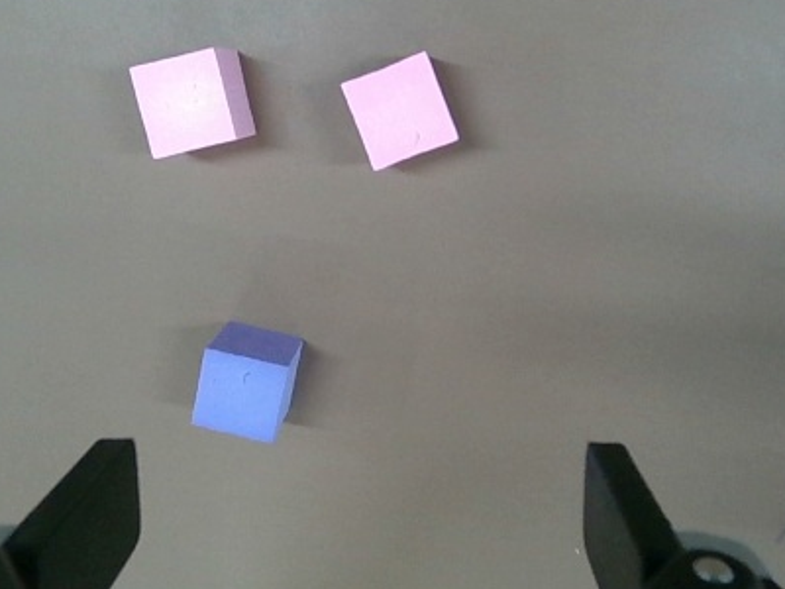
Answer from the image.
by how far is the pink block at pixel (191,97) above or below the gripper axis in the wrist cam image
[centimetres] No need to be exact. Return JSON. Positive means up.
Answer:
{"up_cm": 10}
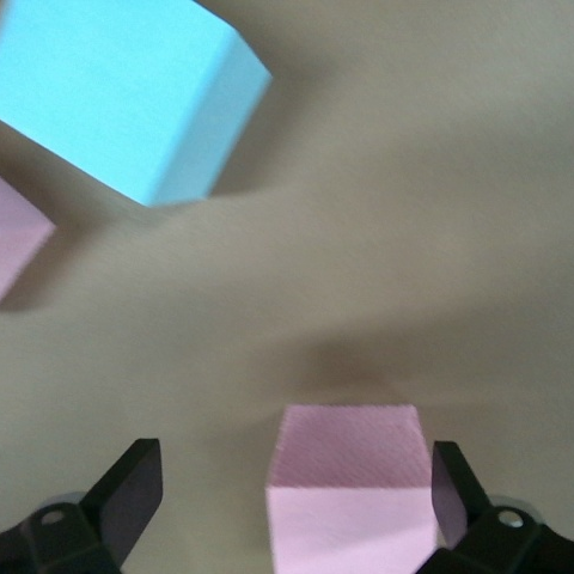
by how far is the light blue block at pixel (142,90) above or below the gripper axis in the wrist cam image
[centimetres] No need to be exact. Return JSON. Use signs: + is up.
Answer:
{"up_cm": 12}
